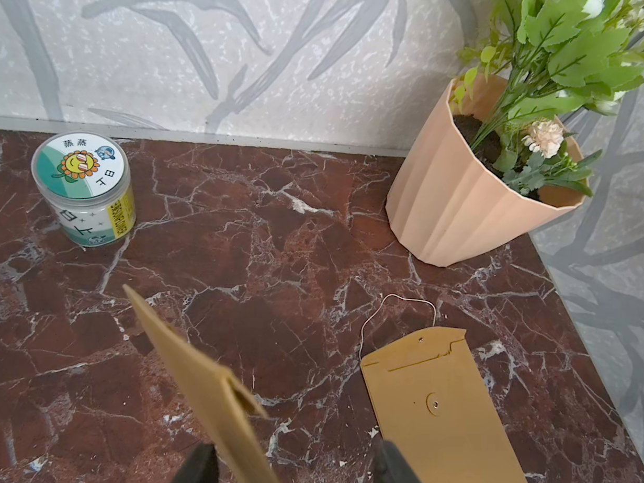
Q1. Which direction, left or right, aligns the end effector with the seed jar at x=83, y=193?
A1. left

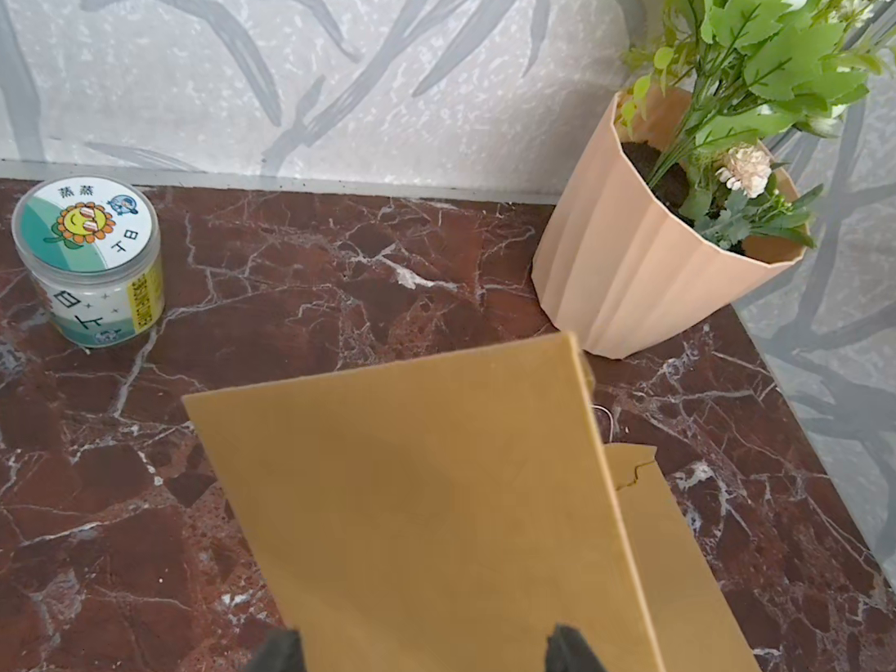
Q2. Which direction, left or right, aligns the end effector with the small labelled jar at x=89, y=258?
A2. left

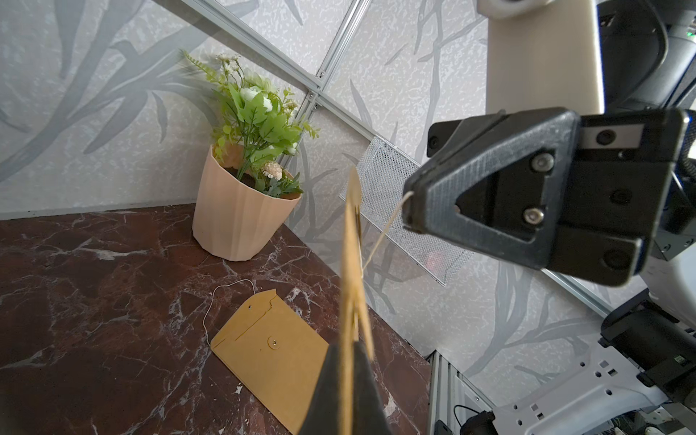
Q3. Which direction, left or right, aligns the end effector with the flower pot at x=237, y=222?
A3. left

